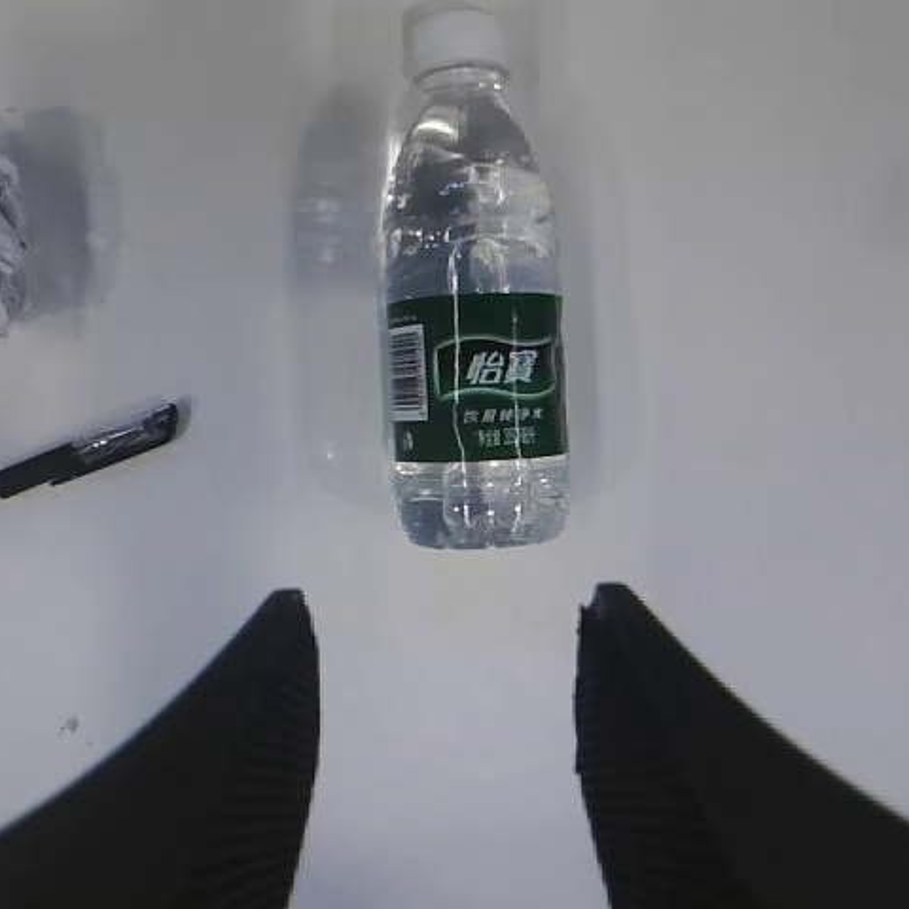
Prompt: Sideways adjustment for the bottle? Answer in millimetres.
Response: Right by 12 millimetres.

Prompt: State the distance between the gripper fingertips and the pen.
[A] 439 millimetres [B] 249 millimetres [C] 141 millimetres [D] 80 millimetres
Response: B

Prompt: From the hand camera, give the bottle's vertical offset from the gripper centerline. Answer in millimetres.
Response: Up by 4 millimetres.

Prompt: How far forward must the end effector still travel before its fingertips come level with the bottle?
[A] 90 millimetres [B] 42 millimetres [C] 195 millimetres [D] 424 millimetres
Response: C

